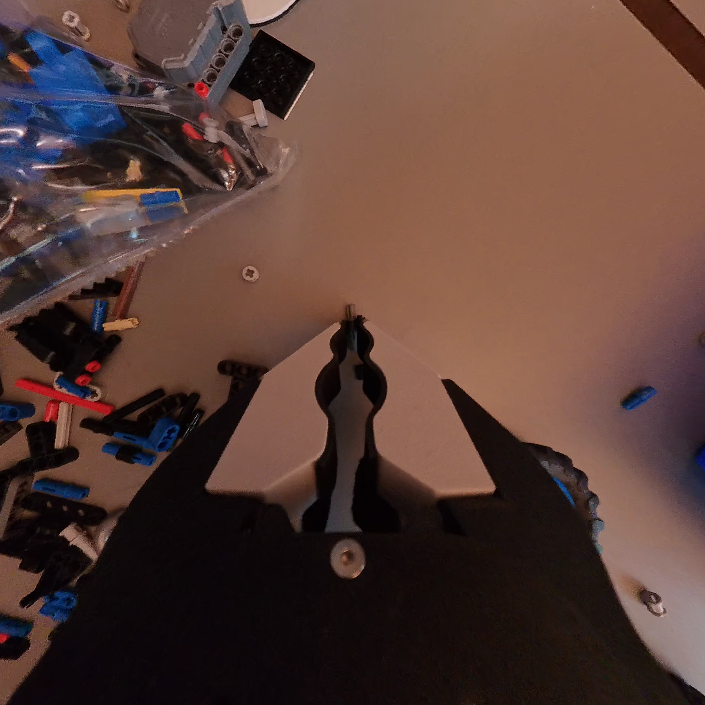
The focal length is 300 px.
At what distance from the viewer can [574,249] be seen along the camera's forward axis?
15.9cm

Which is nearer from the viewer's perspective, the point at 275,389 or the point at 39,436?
the point at 275,389

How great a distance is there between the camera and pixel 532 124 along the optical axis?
15.8 cm

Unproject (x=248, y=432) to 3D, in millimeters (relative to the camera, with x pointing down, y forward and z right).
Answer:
(20, 76, -26)

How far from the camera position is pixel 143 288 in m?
0.15

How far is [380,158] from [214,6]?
0.309 feet

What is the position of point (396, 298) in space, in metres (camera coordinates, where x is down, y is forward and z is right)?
(-0.028, 0.157, 0.023)

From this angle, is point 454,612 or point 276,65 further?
point 276,65

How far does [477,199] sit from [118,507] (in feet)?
0.80

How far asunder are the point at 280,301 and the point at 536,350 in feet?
0.45

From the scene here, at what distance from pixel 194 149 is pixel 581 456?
0.24 meters

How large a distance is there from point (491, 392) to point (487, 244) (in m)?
0.08

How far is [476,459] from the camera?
0.07 meters

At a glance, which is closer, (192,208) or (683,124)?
(192,208)

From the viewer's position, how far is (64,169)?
0.12m

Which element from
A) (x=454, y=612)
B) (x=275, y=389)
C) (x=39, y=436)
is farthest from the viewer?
(x=39, y=436)

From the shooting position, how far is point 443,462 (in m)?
0.07

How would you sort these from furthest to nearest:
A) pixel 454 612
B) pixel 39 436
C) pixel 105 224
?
pixel 39 436, pixel 105 224, pixel 454 612

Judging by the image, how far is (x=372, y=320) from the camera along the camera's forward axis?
15.6 cm

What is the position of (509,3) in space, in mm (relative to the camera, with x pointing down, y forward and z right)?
(-185, 158, 83)

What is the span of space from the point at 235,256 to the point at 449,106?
137mm

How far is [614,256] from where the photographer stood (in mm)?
159

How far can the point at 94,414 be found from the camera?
15.3 cm
